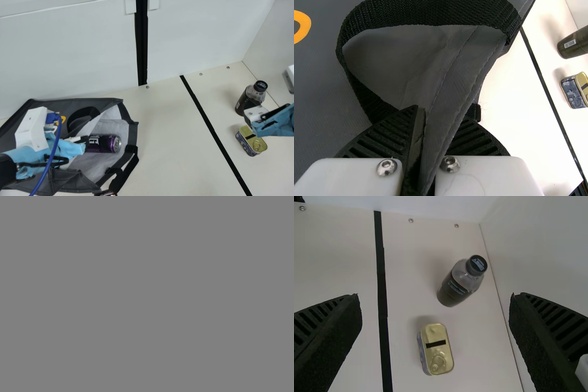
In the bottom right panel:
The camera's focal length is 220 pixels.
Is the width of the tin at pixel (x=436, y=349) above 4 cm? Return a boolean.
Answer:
true
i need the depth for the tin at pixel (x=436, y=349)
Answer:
around 43.7 cm
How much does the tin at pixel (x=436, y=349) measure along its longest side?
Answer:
around 10.0 cm
